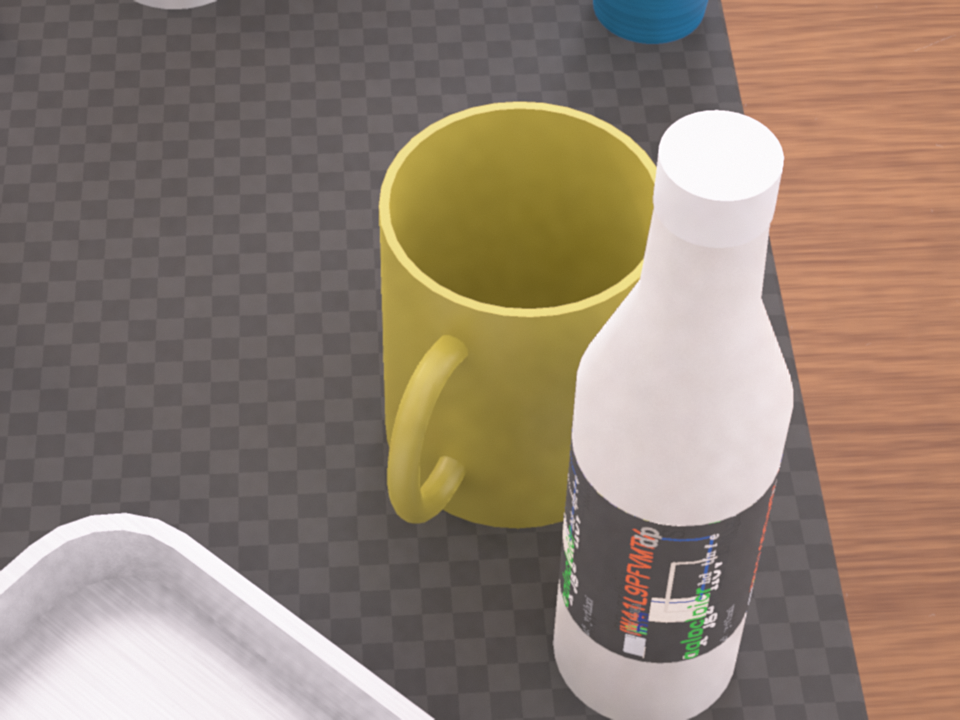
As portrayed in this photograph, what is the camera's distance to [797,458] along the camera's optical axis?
0.735 meters

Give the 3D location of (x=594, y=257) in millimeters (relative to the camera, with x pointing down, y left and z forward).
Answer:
(-35, -40, 723)

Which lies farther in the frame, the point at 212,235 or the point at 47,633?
the point at 212,235

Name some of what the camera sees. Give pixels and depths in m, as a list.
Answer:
- mug [506, 245]: 0.732 m

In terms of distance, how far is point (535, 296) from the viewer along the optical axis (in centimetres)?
75.3

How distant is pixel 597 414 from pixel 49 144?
34.0 centimetres

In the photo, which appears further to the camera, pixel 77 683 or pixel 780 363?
pixel 77 683

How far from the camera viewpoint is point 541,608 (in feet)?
2.280

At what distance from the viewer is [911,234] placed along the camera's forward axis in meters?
1.891

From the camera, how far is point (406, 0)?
0.878 meters

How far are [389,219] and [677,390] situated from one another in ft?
0.458

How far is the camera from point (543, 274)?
0.742 metres

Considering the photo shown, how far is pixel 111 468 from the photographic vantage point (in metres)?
0.727

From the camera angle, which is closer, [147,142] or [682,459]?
[682,459]

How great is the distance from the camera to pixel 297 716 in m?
0.665

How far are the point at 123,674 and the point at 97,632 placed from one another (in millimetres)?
18

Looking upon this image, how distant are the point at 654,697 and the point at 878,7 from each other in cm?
153.3

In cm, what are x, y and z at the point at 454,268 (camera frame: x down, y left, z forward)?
(-3.2, 0.9, 73.3)
